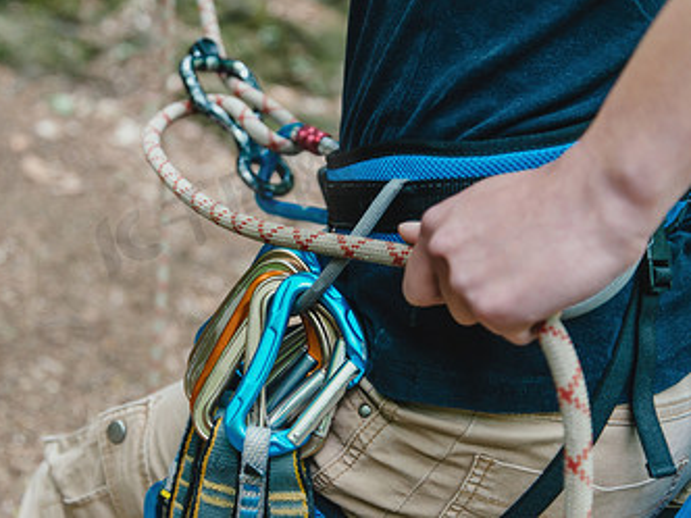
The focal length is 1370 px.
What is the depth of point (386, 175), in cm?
71.0
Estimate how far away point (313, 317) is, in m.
0.74
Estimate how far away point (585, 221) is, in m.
0.56
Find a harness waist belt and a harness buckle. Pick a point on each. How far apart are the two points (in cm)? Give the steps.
Harness waist belt: pixel (425, 173), depth ≈ 68.8 cm
Harness buckle: pixel (658, 265), depth ≈ 67.7 cm
Difference across the image ≈ 12.3 cm
Depth difference = 68.8 − 67.7 = 1.1 cm
Distance = √(difference across the image² + depth difference²) = √(12.3² + 1.1²) = 12.3 cm
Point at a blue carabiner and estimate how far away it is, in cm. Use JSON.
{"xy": [271, 352], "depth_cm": 73.8}
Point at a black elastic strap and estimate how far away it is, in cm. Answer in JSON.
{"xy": [648, 360], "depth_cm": 68.7}
